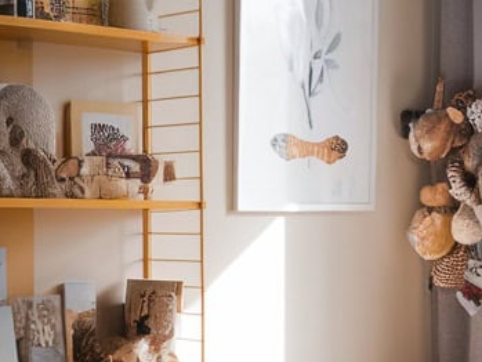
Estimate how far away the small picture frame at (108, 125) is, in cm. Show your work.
Edges: (65, 129), (141, 129)
True size ≈ 17.0 cm
Size in pixels = 141 - 65 = 76 px
Focal length ≈ 1420 px
Distance = focal length × true size / size in pixels = 1420 × 17.0 / 76 = 317.6 cm
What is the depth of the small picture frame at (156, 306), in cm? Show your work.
Edges: (153, 279), (153, 337)
True size ≈ 12.6 cm
Size in pixels = 337 - 279 = 58 px
Distance = focal length × true size / size in pixels = 1420 × 12.6 / 58 = 308.5 cm
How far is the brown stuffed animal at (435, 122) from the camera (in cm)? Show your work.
Edges: (438, 81), (438, 162)
True size ≈ 21.5 cm
Size in pixels = 162 - 81 = 81 px
Distance = focal length × true size / size in pixels = 1420 × 21.5 / 81 = 376.9 cm
